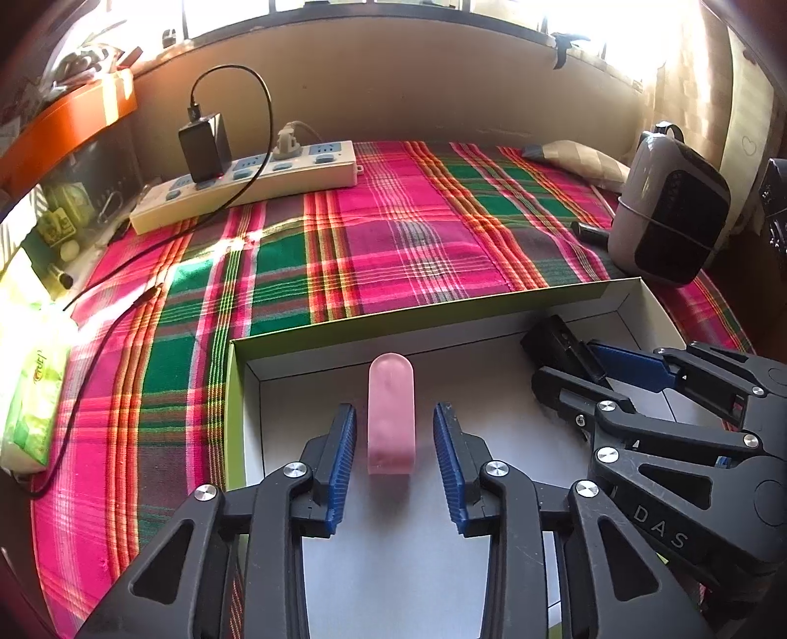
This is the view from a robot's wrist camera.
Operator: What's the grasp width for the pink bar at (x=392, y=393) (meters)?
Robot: 0.017 m
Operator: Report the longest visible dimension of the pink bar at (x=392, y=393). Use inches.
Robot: 1.9 in
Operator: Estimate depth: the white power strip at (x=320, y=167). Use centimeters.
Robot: 23.9 cm
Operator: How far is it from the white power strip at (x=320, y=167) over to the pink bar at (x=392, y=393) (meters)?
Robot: 0.224 m
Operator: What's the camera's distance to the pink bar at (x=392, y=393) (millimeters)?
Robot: 113 mm
